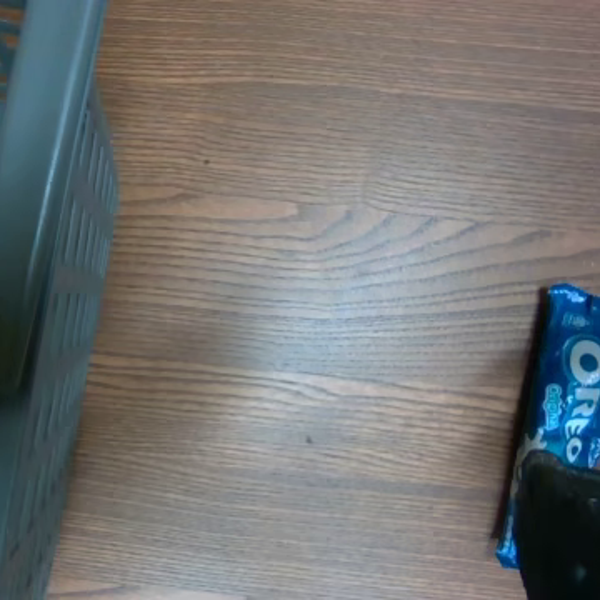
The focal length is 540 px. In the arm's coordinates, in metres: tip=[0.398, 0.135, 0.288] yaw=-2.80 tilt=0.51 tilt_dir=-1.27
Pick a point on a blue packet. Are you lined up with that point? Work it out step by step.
Blue packet: pixel (595, 325)
Spot straight below the gripper: (213, 369)
Gap right in the image: about 0.263 m
Gap up in the image: about 0.033 m
Image right, in the arm's axes = (cos(yaw), sin(yaw)) = (cos(-2.80), sin(-2.80)) = (-0.942, -0.335)
Image up, in the arm's axes = (-sin(yaw), cos(yaw)) = (0.335, -0.942)
Move = gap right * image right + gap up * image up = 0.263 * (-0.942, -0.335) + 0.033 * (0.335, -0.942) = (-0.237, -0.119) m
Target = tip + move = (0.398, 0.135) + (-0.237, -0.119) = (0.161, 0.016) m
Distance to move = sqrt((-0.237)^2 + (-0.119)^2) = 0.265 m
Lined up (within 0.02 m)? 0.265 >= 0.02, so no
